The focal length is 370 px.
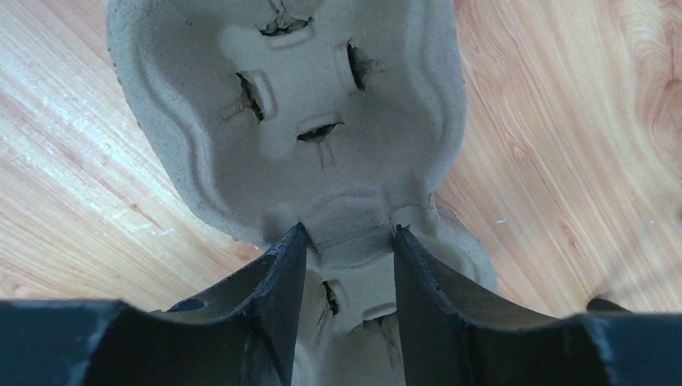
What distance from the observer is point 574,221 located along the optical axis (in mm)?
256

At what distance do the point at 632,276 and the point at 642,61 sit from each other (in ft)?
0.537

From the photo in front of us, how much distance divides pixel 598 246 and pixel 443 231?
19.4 centimetres

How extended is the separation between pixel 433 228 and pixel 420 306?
5.9 cm

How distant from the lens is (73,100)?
0.612 feet

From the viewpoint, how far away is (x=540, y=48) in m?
0.212

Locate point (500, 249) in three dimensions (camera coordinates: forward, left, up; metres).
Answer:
(0.254, -0.110, -0.039)

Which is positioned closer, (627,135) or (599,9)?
(599,9)

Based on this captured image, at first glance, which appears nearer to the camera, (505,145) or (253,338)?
(253,338)

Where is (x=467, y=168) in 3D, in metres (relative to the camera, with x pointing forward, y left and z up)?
(0.230, -0.079, 0.016)

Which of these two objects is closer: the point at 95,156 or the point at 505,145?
the point at 95,156

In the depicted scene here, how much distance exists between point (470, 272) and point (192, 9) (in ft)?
0.470

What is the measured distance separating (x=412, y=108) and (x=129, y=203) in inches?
6.43

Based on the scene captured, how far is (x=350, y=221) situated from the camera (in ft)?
0.463

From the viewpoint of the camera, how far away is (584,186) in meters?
0.247

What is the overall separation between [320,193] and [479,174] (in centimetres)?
13.1

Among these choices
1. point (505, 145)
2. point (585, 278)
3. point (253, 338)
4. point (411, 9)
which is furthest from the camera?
point (585, 278)

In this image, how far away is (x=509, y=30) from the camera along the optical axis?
0.206m

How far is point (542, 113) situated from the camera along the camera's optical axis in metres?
0.225

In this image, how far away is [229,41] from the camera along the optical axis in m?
0.145

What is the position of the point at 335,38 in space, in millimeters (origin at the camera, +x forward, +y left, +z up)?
(151, 2, 63)

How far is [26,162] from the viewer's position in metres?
0.193

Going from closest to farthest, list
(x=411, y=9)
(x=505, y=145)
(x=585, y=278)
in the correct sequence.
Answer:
(x=411, y=9)
(x=505, y=145)
(x=585, y=278)
